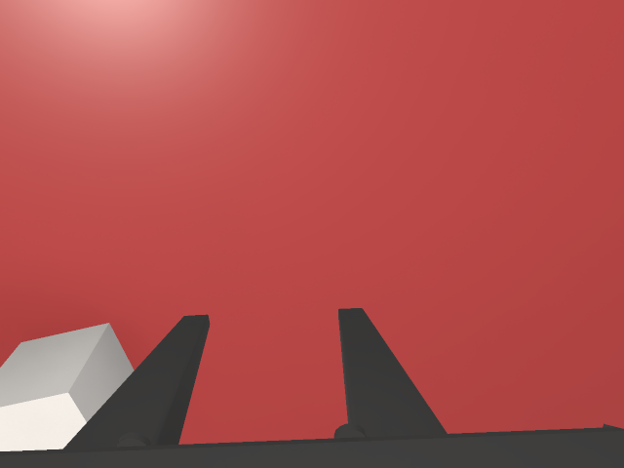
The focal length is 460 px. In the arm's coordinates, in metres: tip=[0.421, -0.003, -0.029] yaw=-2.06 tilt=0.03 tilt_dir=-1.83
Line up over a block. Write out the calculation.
Block: pixel (58, 386)
Going straight down, the gripper lands at: (279, 222)
Error right in the picture ≈ -0.085 m
Error up in the picture ≈ -0.045 m
Picture right, in the arm's axes = (cos(yaw), sin(yaw)) = (cos(-2.06), sin(-2.06)) = (-0.470, -0.883)
Picture up, in the arm's axes = (-sin(yaw), cos(yaw)) = (0.883, -0.470)
Move = error right × picture right + error up × picture up = -0.085 × (-0.470, -0.883) + (-0.045) × (0.883, -0.470) = (0.000, 0.096) m
Goal = tip + move = (0.421, -0.003) + (0.000, 0.096) = (0.421, 0.093) m
Length of the move = √(0.000² + 0.096²) = 0.096 m
Lined up already (within 0.02 m)? 0.096 ≥ 0.02, so no
